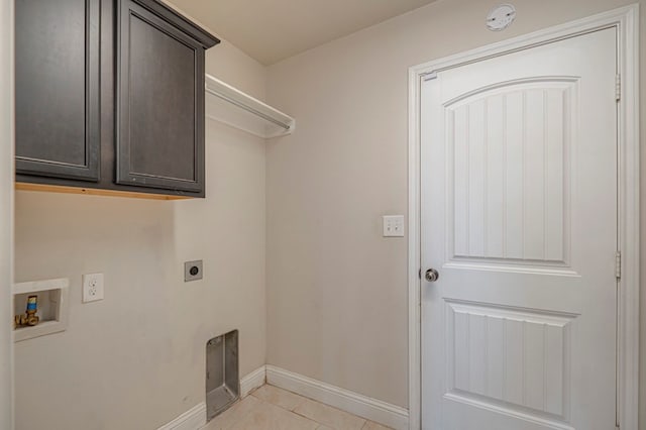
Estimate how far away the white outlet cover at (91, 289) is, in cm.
135.0
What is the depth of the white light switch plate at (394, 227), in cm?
179.7
